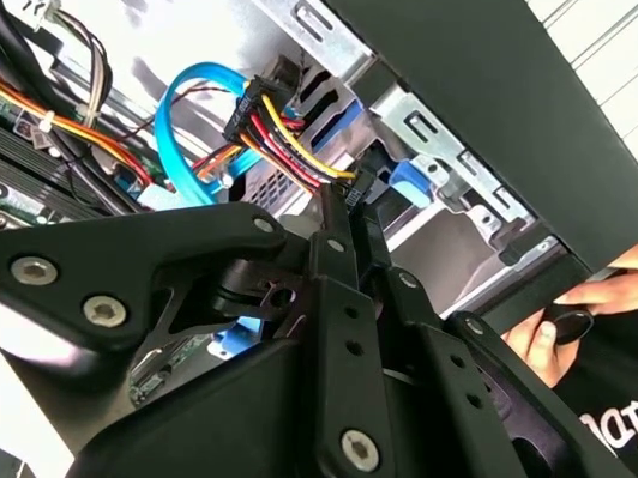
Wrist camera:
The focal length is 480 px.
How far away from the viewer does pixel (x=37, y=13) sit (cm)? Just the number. 21.0
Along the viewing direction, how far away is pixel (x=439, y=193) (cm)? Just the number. 17.9
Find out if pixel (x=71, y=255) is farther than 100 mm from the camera no
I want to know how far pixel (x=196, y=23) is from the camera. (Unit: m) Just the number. 0.276
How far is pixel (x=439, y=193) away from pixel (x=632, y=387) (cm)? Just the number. 38.3
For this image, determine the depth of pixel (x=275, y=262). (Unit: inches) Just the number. 4.7
